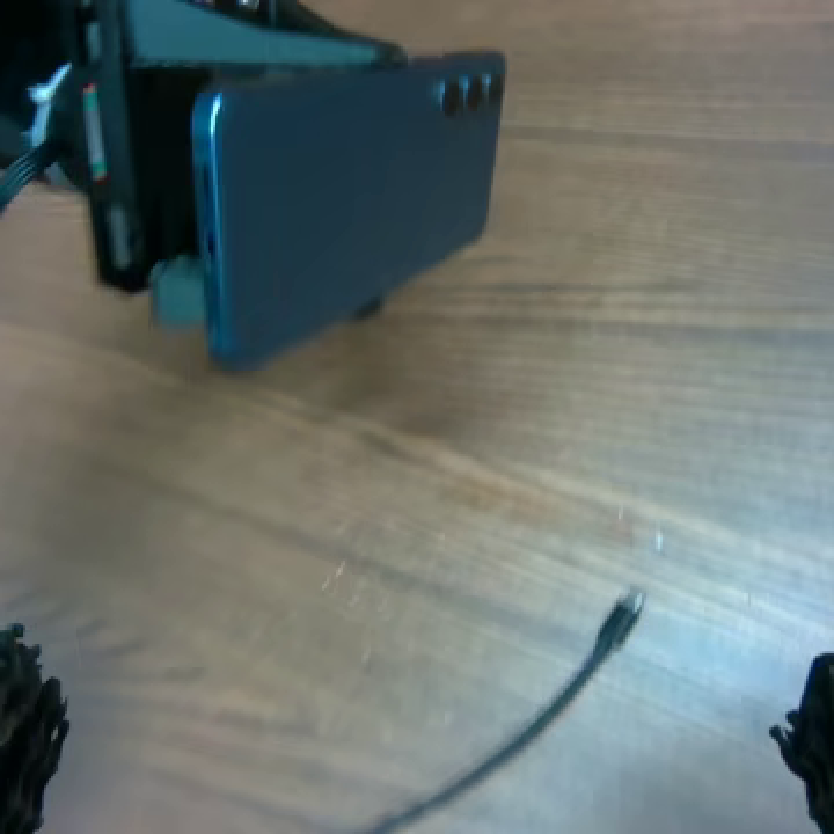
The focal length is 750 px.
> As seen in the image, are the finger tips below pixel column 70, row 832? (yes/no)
No.
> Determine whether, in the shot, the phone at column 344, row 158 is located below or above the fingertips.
Above.
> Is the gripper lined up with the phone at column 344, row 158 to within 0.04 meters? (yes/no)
No.
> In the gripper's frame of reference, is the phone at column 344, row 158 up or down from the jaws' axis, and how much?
0.048 meters up.
